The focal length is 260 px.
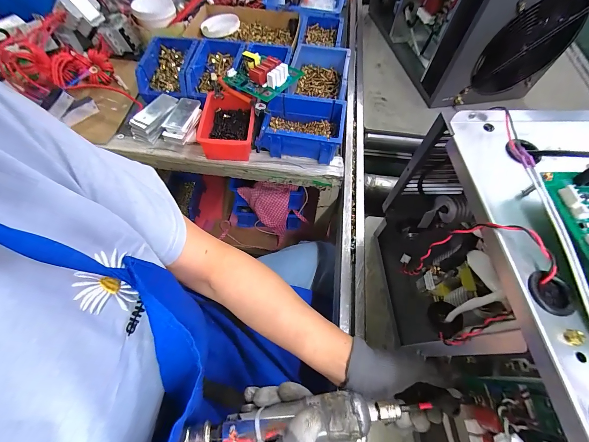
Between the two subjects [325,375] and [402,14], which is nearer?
[325,375]

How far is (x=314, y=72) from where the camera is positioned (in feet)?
2.008

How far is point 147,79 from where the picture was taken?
56.4cm

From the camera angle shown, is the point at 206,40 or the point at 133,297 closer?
the point at 133,297

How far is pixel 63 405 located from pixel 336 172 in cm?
45.7

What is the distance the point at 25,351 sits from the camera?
143 mm

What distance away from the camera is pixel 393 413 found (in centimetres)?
26.6

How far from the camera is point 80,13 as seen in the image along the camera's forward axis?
1.948ft

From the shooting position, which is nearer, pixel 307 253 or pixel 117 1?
pixel 307 253

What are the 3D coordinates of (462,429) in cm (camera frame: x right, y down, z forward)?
(19.7, 24.5, 30.8)

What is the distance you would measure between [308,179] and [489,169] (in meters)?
0.295

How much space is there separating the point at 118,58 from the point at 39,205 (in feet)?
2.347

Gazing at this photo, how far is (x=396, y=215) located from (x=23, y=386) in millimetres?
439

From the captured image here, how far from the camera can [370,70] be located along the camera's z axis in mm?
702

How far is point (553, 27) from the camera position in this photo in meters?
0.506

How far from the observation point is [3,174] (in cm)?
15.1

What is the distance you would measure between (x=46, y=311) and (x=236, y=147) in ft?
1.218

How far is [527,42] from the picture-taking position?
526 millimetres

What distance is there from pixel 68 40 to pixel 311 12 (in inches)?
23.64

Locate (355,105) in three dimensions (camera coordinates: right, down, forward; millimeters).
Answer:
(152, -289, 661)

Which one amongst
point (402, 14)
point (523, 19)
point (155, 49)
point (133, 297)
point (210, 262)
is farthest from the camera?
point (402, 14)

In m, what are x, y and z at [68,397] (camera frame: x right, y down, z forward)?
(-0.136, 0.107, 0.159)

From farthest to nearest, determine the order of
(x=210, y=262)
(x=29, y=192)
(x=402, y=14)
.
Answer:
1. (x=402, y=14)
2. (x=210, y=262)
3. (x=29, y=192)
